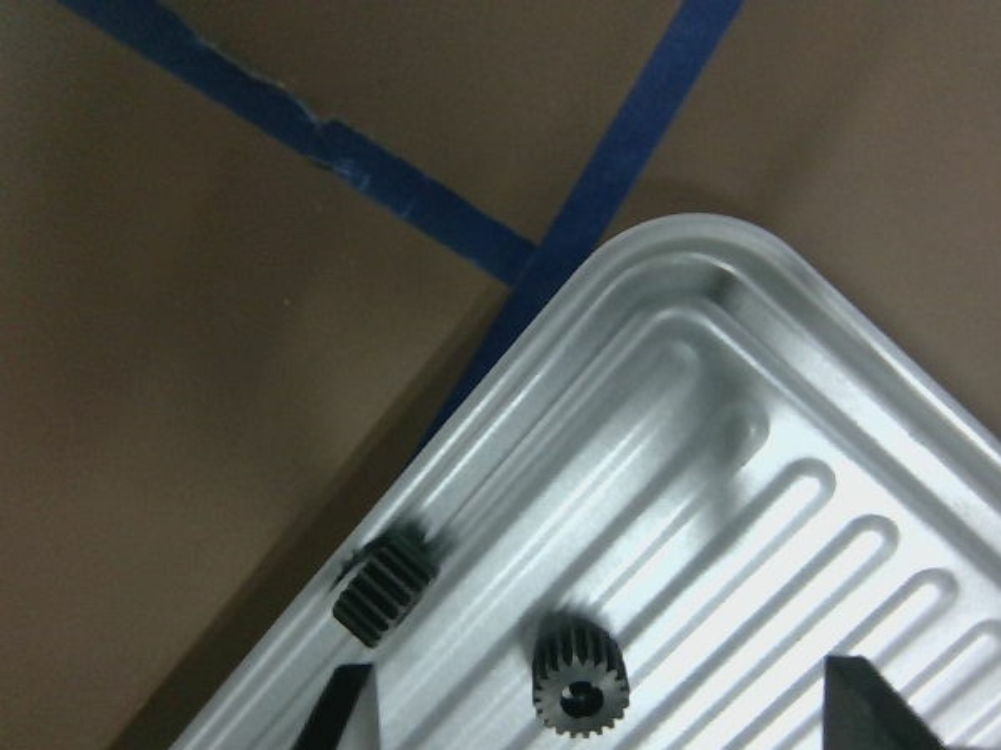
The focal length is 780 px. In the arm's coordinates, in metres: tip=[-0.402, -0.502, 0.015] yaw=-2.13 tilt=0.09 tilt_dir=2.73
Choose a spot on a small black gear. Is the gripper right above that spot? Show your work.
Small black gear: pixel (578, 665)
Where the gripper would land: (593, 660)
Gap right in the picture ≈ -0.003 m
Gap up in the picture ≈ -0.001 m
Picture right, in the arm's axes = (cos(yaw), sin(yaw)) = (cos(-2.13), sin(-2.13)) = (-0.531, -0.848)
Picture up, in the arm's axes = (-sin(yaw), cos(yaw)) = (0.848, -0.531)
Move = gap right * picture right + gap up * picture up = -0.003 * (-0.531, -0.848) + (-0.001) * (0.848, -0.531) = (0.001, 0.003) m
Target = tip + move = (-0.402, -0.502) + (0.001, 0.003) = (-0.401, -0.499) m
Distance to move = sqrt(0.001^2 + 0.003^2) = 0.003 m
Lined up (within 0.02 m)? 0.003 < 0.02, so yes
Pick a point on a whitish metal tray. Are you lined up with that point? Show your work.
Whitish metal tray: pixel (700, 461)
Where the gripper would land: (593, 660)
Gap right in the picture ≈ 0.025 m
Gap up in the picture ≈ 0.041 m
Picture right, in the arm's axes = (cos(yaw), sin(yaw)) = (cos(-2.13), sin(-2.13)) = (-0.531, -0.848)
Picture up, in the arm's axes = (-sin(yaw), cos(yaw)) = (0.848, -0.531)
Move = gap right * picture right + gap up * picture up = 0.025 * (-0.531, -0.848) + 0.041 * (0.848, -0.531) = (0.021, -0.043) m
Target = tip + move = (-0.402, -0.502) + (0.021, -0.043) = (-0.381, -0.545) m
Distance to move = sqrt(0.021^2 + (-0.043)^2) = 0.048 m
Lined up (within 0.02 m)? 0.048 >= 0.02, so no
